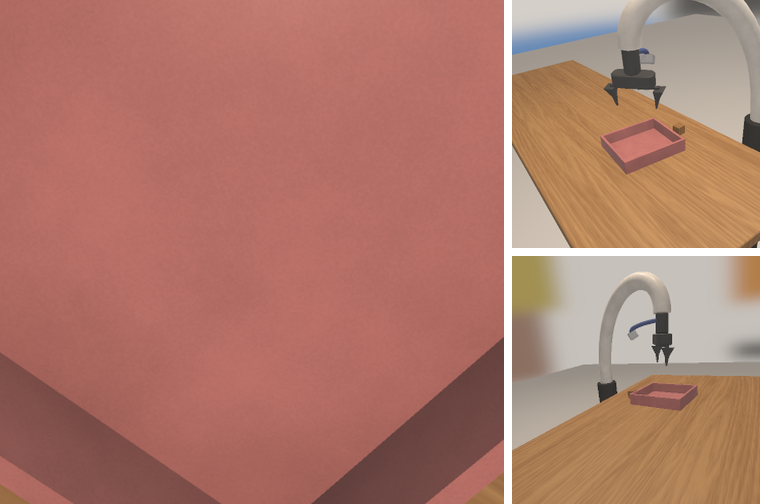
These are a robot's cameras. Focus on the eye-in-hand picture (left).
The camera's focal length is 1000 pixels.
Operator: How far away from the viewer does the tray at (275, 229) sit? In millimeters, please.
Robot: It's roughly 238mm from the lens.
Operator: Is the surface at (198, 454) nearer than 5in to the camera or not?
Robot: No
